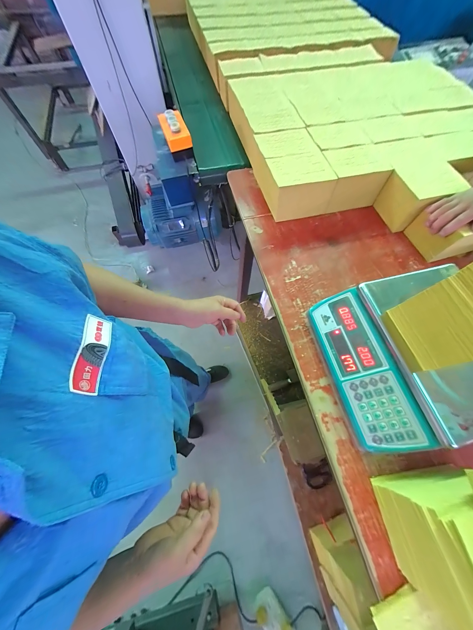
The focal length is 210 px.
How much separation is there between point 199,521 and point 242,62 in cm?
134.4

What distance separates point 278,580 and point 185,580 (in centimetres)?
41.1

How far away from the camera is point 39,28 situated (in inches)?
55.62

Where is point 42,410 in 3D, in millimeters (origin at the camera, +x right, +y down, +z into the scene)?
(-144, 71, 159)

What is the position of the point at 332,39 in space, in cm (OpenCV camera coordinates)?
(40.6, -116.7, 90.5)

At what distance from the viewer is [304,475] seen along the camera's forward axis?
81.9 cm

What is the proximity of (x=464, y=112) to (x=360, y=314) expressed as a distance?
820 millimetres

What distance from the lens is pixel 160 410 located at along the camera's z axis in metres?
0.278

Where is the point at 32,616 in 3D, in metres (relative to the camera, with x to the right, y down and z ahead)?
(-0.155, 0.230, 0.163)

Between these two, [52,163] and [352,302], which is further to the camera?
[52,163]

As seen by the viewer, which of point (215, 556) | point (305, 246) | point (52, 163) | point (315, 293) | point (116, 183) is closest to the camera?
point (315, 293)

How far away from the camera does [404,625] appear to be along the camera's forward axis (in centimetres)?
30.2

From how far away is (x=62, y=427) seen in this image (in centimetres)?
16.8

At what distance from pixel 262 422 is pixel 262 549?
519 mm

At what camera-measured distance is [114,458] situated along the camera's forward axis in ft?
0.680

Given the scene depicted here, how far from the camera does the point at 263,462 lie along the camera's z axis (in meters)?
1.128

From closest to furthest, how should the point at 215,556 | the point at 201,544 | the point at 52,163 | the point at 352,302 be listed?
the point at 201,544
the point at 352,302
the point at 215,556
the point at 52,163

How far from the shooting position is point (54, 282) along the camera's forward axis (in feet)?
0.632

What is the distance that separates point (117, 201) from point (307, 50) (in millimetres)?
1163

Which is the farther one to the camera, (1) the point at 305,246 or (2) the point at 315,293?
(1) the point at 305,246

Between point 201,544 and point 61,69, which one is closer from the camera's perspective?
point 201,544

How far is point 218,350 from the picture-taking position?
133.2 cm
